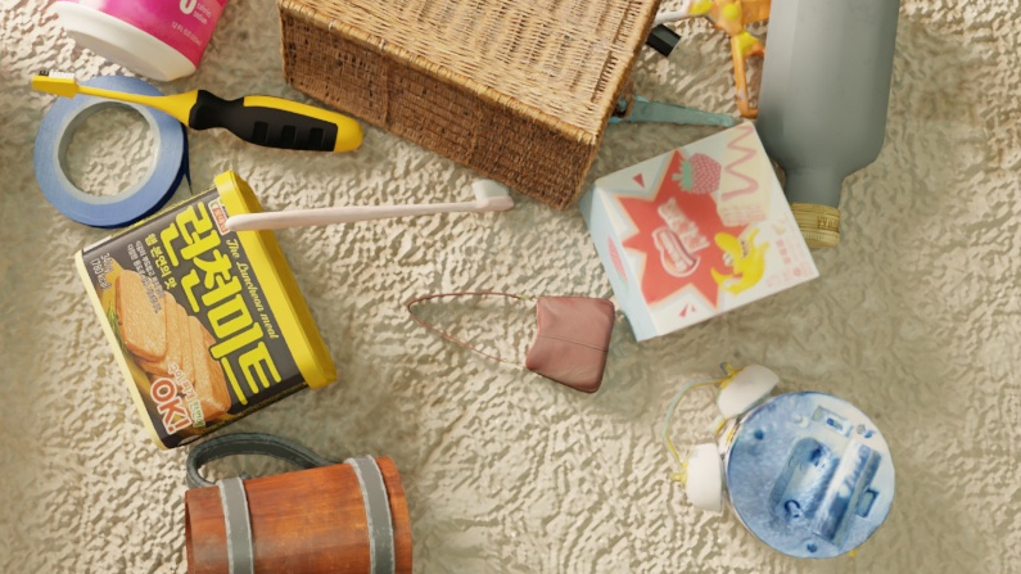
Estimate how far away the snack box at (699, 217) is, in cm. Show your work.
Edges: (603, 269), (785, 197)
True size parallel to the image plane ≈ 11.0 cm
Size in the image = sqrt((785 - 603)^2 + (269 - 197)^2) = 196 px
Focal length ≈ 1180 px
Distance from the camera = focal length * true size / size in the image = 1180 * 11.0 / 196 = 66.2 cm
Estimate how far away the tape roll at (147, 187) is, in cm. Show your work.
Edges: (33, 151), (188, 151)
True size parallel to the image plane ≈ 9.5 cm
Size in the image = 188 - 33 = 155 px
Distance from the camera = focal length * true size / size in the image = 1180 * 9.5 / 155 = 72.3 cm
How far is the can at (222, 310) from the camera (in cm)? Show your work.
Edges: (158, 213), (252, 413)
True size parallel to the image plane ≈ 12.7 cm
Size in the image = sqrt((252 - 158)^2 + (413 - 213)^2) = 221 px
Distance from the camera = focal length * true size / size in the image = 1180 * 12.7 / 221 = 67.8 cm
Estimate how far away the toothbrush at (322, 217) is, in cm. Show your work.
Edges: (218, 220), (511, 196)
True size parallel to the image plane ≈ 16.6 cm
Size in the image = sqrt((511 - 218)^2 + (220 - 196)^2) = 294 px
Distance from the camera = focal length * true size / size in the image = 1180 * 16.6 / 294 = 66.6 cm
